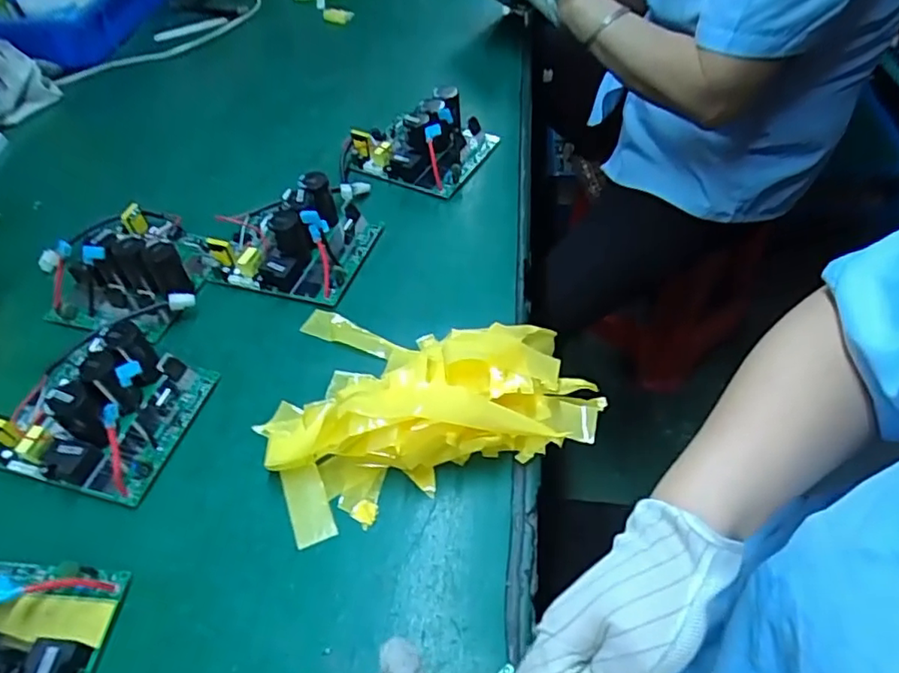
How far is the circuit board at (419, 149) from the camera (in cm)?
65.3
